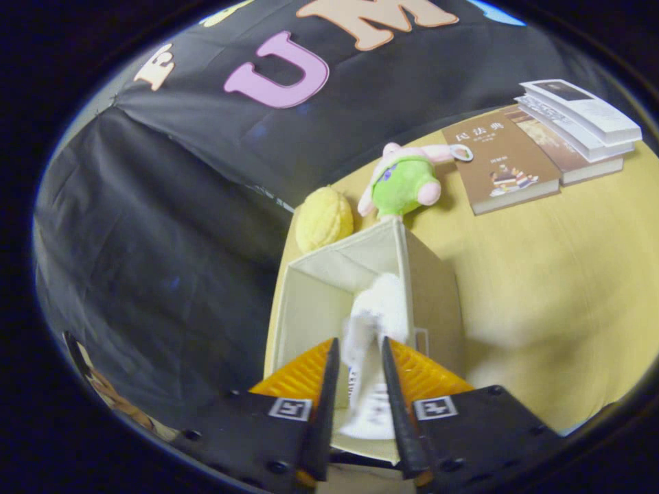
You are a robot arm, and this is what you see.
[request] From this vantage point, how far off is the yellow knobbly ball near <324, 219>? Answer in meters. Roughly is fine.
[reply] 0.48 meters.
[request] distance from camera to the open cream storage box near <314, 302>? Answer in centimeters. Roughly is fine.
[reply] 33 centimeters.
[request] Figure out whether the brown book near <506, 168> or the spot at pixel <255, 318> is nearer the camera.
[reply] The brown book near <506, 168>.
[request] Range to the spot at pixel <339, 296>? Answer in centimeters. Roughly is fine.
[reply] 37 centimeters.
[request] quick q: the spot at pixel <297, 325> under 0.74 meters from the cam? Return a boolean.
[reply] True
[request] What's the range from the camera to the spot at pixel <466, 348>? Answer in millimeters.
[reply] 228 millimeters.
